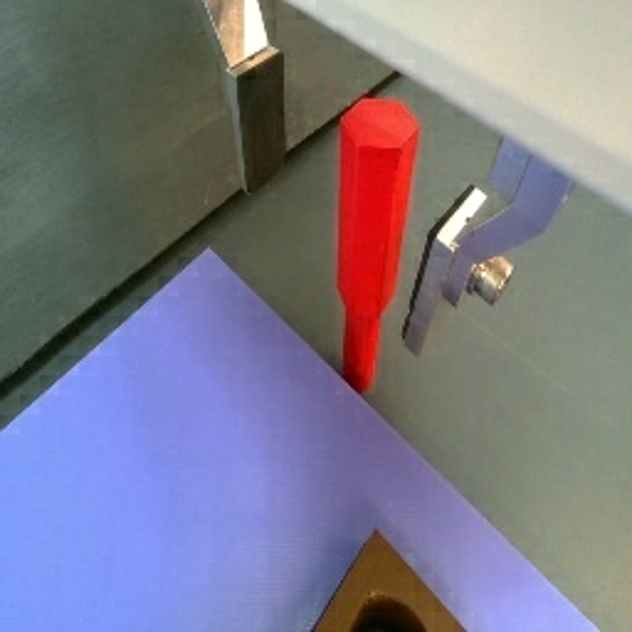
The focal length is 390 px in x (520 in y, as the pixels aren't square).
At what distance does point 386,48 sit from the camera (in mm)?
70

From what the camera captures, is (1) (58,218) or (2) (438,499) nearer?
(2) (438,499)

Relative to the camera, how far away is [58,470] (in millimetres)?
112

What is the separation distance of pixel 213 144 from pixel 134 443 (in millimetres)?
169

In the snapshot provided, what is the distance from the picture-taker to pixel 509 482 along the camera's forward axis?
161mm

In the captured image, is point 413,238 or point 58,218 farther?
point 413,238

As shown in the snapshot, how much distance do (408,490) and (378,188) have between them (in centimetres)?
6.5

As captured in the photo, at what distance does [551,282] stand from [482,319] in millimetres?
48

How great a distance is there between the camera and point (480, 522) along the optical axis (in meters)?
0.102

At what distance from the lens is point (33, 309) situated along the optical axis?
0.193 metres

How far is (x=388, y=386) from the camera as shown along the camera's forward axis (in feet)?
0.609

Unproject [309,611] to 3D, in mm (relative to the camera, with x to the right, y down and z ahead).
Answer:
(0, 53, 93)

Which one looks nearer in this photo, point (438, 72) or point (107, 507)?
point (438, 72)

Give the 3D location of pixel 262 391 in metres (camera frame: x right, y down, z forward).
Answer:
(-0.014, 0.017, 0.123)

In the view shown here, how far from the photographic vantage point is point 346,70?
0.298 m

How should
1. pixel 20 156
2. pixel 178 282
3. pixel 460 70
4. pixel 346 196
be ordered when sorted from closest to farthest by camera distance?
pixel 460 70, pixel 346 196, pixel 178 282, pixel 20 156

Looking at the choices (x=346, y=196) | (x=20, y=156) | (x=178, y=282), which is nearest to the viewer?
(x=346, y=196)

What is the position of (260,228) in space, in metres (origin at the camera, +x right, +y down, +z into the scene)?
(-0.030, -0.043, 0.244)

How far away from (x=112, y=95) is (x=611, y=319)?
28.3 cm

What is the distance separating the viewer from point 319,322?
0.676 ft

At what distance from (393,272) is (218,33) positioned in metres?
0.091

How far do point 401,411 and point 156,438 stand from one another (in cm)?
10.9

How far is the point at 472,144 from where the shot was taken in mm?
281
